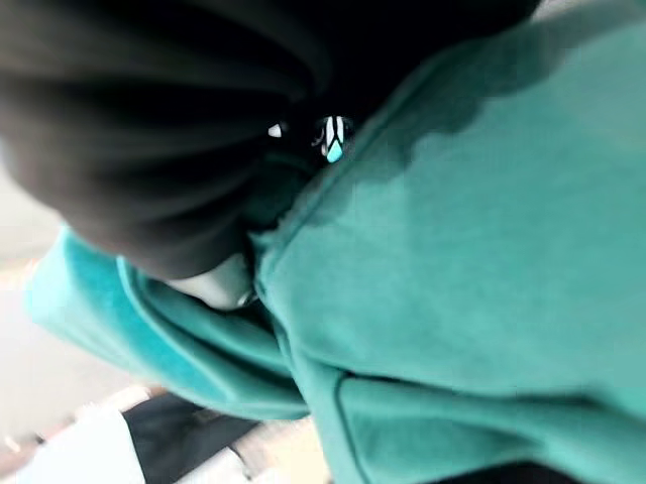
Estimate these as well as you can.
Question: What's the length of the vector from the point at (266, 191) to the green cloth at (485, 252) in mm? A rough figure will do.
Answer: 65 mm

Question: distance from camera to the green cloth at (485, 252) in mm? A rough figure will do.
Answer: 66 mm

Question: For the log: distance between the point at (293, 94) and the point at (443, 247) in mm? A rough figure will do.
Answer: 48 mm

